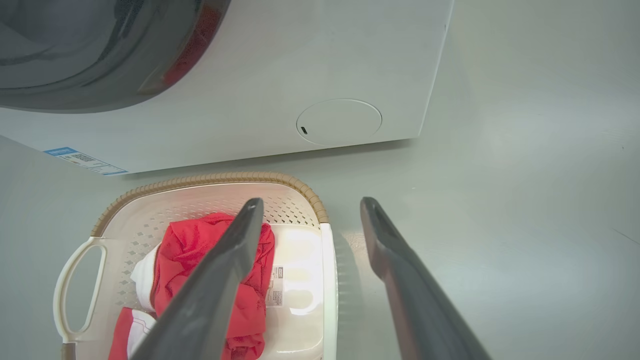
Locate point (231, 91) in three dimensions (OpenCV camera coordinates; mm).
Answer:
(-103, -126, 285)

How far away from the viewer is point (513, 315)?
0.272m

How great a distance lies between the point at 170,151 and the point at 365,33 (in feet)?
1.104

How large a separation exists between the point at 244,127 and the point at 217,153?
8.7 centimetres

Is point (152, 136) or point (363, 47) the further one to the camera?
point (152, 136)

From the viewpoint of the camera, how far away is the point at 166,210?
1.083 ft

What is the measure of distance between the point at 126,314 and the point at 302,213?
22.8 cm

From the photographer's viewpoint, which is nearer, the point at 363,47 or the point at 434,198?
the point at 363,47

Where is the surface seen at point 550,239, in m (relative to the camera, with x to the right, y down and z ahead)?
(0.281, 0.049, 0.289)

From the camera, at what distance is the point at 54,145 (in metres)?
0.362

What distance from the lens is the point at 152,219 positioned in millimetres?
327

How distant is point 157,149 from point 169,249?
0.187 m

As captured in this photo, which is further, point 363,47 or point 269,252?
point 269,252

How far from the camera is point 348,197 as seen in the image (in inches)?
15.13

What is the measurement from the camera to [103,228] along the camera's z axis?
28.9cm

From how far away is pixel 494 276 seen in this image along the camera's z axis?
0.292 m

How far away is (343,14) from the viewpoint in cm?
20.9

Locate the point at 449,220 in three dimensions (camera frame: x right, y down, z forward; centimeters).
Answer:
(17.5, 2.8, 33.0)

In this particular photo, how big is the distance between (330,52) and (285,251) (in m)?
0.254

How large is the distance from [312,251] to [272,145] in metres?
0.176

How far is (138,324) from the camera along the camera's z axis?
0.260 m
